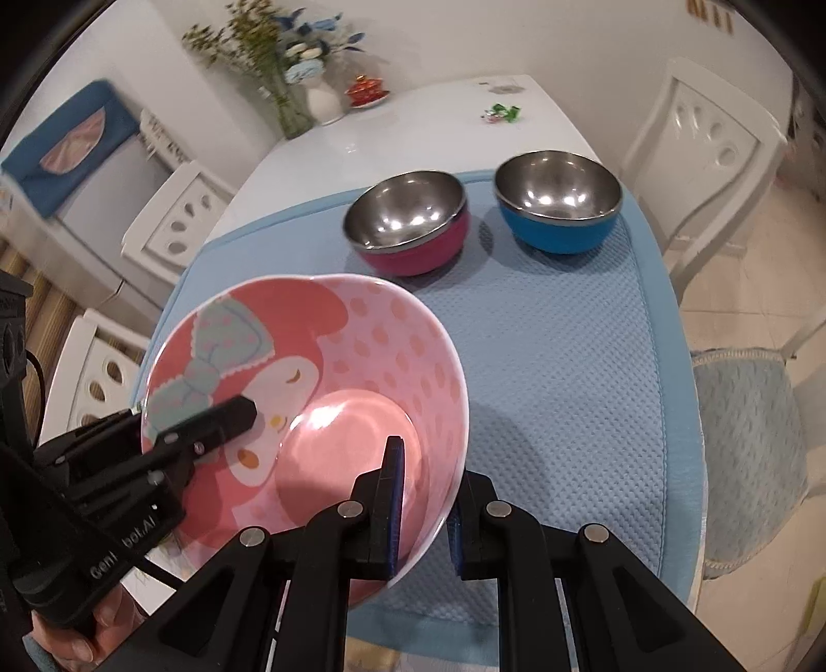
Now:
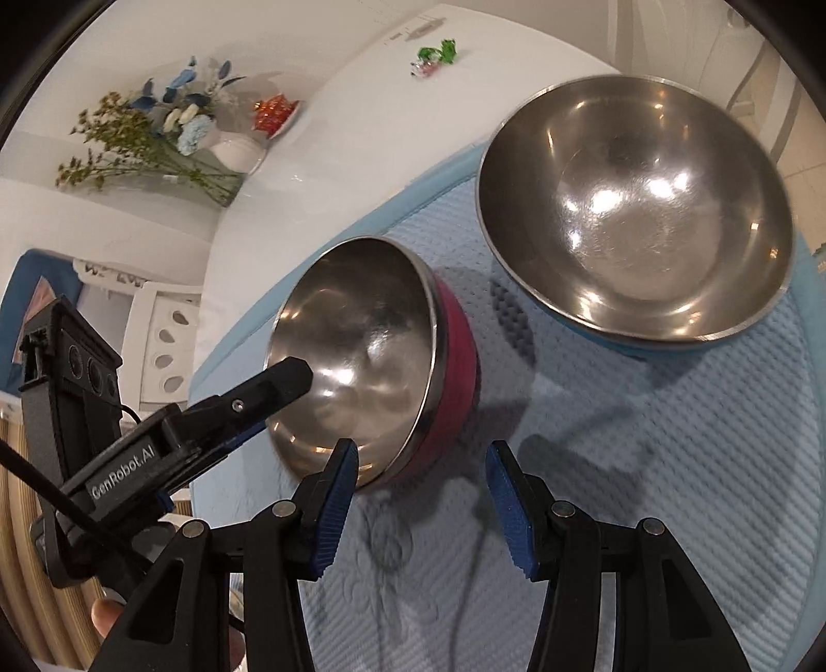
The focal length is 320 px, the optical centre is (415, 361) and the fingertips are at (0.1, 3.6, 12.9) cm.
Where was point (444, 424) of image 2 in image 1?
[435, 248]
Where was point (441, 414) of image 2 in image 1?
[437, 241]
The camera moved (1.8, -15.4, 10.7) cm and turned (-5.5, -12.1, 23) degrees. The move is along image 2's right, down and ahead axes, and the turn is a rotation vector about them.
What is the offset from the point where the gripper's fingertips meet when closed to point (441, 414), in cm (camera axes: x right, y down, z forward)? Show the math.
In image 1: (437, 241)
Lens distortion: too large to triangulate
Depth ≈ 11.3 cm
Right of the camera = (x − centre x) × depth / focal length = (441 − 415) × 11.3 / 320 = 0.9 cm
Down from the camera = (y − centre y) × depth / focal length = (414 − 361) × 11.3 / 320 = 1.9 cm
From the fingertips = (right, down, depth) − fingertips = (0.9, 1.9, 11.3) − (0.1, 3.6, 12.9) = (0.8, -1.7, -1.6) cm
Between the fingers? no
